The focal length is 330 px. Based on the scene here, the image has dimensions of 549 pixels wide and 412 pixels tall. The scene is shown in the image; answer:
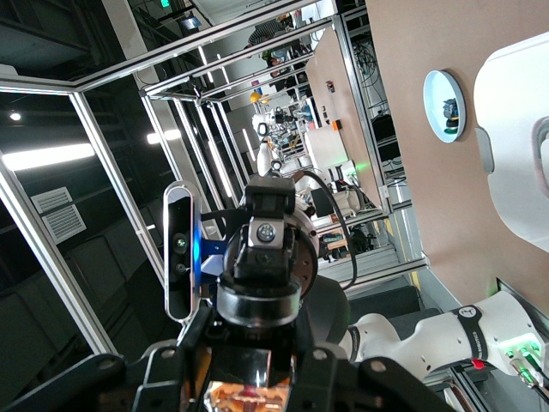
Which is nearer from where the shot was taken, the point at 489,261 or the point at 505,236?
the point at 505,236

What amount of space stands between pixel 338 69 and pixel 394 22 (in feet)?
3.629

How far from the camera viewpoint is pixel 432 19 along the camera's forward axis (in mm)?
785

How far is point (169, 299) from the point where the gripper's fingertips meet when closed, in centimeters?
15.4

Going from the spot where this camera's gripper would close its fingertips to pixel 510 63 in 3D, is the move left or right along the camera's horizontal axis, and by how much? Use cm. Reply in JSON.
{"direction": "right", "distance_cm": 25.6}

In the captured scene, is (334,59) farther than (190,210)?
Yes

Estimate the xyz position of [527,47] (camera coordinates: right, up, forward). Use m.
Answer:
(0.243, 0.154, 0.318)

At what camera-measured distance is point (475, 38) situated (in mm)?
651

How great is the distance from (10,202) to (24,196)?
0.038 m

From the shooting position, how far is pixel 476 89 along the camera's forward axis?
41.8 centimetres

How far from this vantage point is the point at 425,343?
0.781m

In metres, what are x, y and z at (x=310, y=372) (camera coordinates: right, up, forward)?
(0.011, -0.053, 0.106)

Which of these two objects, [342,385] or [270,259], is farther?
[270,259]

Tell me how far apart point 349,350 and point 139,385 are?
31.68 inches

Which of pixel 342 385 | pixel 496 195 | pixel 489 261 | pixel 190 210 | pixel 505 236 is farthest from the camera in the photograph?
pixel 489 261

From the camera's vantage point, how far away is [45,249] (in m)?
0.917

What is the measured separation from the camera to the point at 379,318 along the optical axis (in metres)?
0.890

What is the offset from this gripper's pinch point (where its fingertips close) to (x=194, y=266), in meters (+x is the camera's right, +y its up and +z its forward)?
(-0.061, 0.008, 0.127)

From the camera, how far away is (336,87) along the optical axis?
2.357 m

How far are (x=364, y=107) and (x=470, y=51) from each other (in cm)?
122.9

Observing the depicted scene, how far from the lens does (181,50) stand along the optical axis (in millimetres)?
1258

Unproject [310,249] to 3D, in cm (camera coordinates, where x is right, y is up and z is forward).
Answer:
(2.8, -3.6, 28.2)

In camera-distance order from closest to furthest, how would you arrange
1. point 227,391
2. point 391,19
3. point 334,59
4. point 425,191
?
point 227,391 < point 391,19 < point 425,191 < point 334,59

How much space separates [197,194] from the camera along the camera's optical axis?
0.293m

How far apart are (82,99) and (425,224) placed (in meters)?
1.461

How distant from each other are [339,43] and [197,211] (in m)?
1.850

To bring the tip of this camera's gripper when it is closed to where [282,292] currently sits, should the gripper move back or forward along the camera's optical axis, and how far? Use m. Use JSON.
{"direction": "back", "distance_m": 0.028}
